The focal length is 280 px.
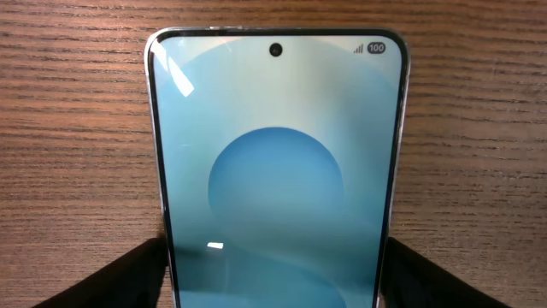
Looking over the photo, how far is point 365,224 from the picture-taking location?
86 mm

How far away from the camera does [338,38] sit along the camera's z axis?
0.239ft

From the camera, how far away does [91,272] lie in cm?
10.2

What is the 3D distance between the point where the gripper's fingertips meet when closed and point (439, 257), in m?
0.061

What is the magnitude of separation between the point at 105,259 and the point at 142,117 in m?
0.056

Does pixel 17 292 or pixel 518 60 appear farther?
pixel 17 292

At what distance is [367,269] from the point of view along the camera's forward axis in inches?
3.56

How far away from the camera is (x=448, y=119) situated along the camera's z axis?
87 mm

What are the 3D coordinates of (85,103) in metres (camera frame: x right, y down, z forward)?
(-0.059, -0.016, 0.085)

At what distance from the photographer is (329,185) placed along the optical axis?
8.2 cm

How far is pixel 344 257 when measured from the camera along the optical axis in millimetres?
89

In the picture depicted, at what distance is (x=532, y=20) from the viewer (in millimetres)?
79

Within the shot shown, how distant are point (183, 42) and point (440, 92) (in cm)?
7.7

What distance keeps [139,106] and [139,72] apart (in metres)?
0.010

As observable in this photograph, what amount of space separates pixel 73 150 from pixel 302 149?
0.074m

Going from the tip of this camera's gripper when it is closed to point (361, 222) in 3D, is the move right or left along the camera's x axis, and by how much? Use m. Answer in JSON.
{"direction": "right", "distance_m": 0.028}

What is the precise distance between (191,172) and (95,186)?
3.9 cm

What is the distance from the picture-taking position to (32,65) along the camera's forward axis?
0.082 m

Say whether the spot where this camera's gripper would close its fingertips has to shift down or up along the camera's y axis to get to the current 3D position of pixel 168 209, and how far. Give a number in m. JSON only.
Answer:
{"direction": "up", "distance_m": 0.017}

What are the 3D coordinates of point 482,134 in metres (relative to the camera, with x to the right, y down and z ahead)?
(0.067, -0.006, 0.088)

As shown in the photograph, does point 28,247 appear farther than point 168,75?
Yes

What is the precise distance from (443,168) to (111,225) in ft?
0.376

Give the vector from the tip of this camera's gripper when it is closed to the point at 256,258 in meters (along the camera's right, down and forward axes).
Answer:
(-0.005, -0.001, -0.007)

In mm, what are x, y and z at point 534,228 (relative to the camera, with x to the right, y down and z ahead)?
(92, 26, 96)

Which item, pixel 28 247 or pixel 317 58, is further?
pixel 28 247
